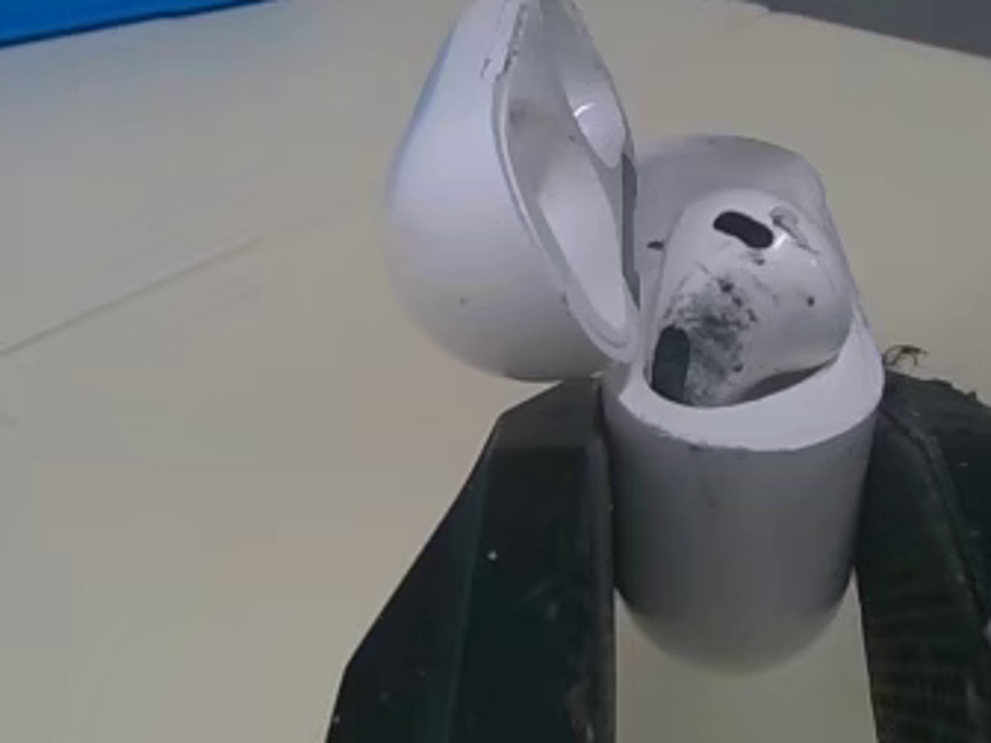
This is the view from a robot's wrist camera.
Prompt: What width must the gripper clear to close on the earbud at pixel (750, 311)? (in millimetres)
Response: 14 millimetres

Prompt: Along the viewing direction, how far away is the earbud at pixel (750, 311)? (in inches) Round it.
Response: 3 inches

